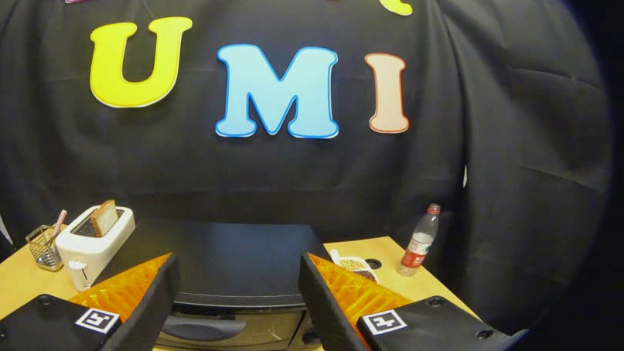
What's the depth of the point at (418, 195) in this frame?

85.8 centimeters

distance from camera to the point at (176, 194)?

60.0 centimeters

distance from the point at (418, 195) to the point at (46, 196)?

127.5 centimeters

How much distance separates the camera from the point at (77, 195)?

48.2 centimeters

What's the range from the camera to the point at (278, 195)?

70.4 centimeters

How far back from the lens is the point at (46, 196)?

42.9 centimeters

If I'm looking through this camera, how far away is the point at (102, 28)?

39.8 centimeters

